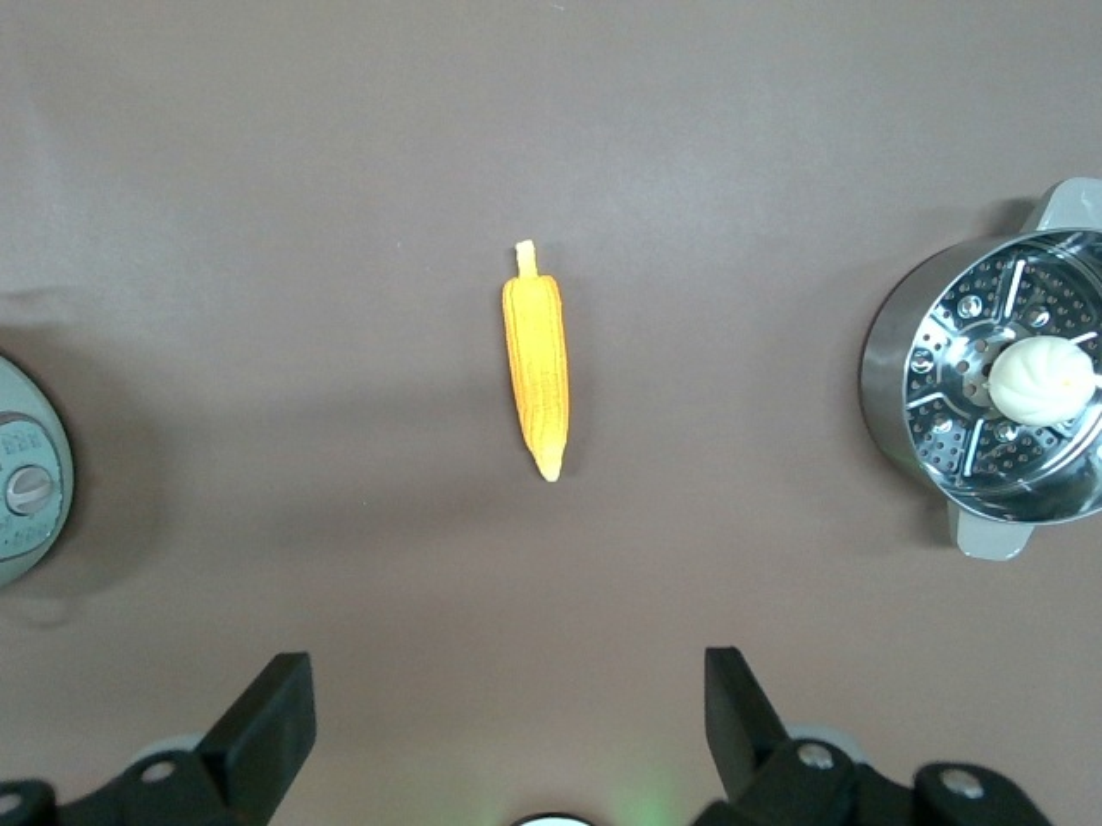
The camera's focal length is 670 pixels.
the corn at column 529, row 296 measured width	46 mm
